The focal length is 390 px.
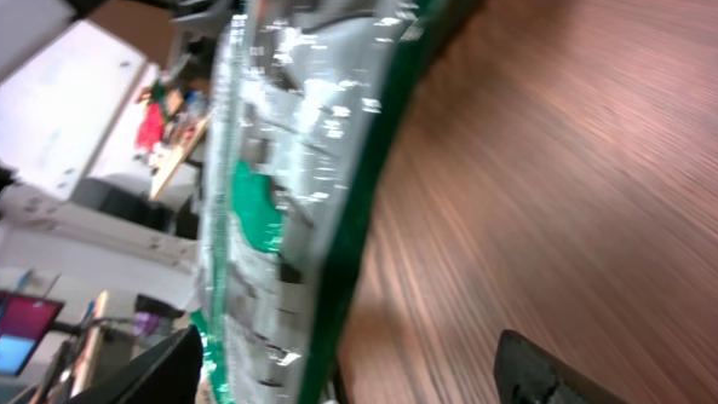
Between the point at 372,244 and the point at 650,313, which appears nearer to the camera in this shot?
the point at 650,313

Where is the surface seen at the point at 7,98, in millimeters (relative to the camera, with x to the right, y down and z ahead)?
(-2048, -604, 2214)

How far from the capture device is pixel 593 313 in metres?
0.293

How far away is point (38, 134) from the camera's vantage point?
2368 millimetres

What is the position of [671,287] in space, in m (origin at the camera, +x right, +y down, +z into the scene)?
(0.210, 0.057, 0.267)

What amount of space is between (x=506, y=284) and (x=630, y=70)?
217 mm

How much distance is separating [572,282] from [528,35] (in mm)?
291

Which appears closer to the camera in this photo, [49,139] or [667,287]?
[667,287]

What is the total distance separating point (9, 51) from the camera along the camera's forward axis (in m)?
0.251

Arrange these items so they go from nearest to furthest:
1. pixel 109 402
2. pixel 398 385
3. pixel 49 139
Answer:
pixel 109 402 → pixel 398 385 → pixel 49 139

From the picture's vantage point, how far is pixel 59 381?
147.3 cm

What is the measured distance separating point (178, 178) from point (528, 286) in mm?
2608

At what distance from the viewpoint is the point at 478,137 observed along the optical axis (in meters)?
0.447

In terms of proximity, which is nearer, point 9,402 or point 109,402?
point 109,402

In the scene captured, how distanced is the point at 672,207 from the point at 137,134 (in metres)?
2.561

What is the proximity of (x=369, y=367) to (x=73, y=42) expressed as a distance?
260.9cm

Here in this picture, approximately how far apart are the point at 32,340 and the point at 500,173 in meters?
1.721

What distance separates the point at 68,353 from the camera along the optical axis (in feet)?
5.034

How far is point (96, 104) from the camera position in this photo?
236.4 cm

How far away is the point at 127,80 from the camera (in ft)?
7.667

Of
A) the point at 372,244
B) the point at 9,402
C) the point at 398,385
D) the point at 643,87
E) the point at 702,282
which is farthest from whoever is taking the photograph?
the point at 9,402

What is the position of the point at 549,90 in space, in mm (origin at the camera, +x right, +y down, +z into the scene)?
(193, -114, 403)

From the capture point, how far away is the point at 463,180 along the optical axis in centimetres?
43.8
